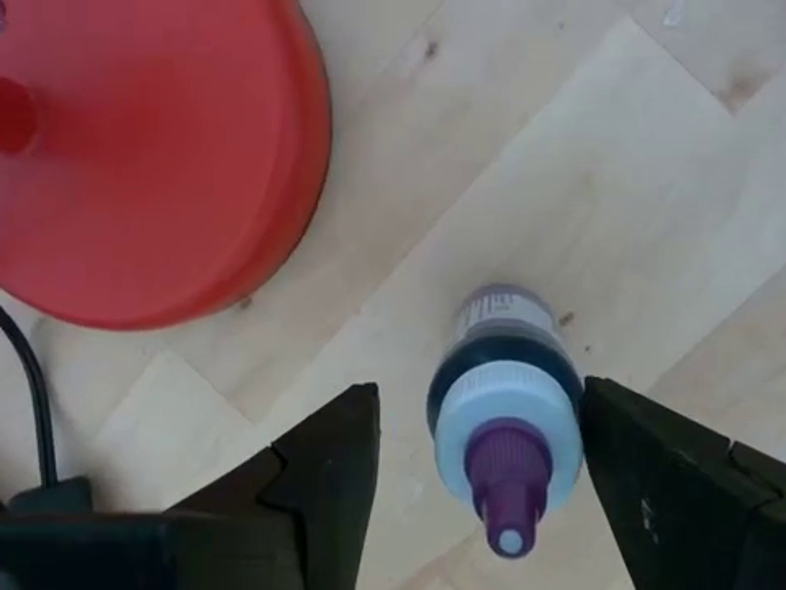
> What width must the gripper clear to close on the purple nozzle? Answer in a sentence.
The purple nozzle is roughly 1.2 centimetres across.
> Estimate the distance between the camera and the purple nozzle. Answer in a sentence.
Looking through the camera, the purple nozzle is about 9.1 centimetres away.
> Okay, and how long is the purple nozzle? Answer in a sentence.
Lengthwise, the purple nozzle comes in at around 2.4 centimetres.
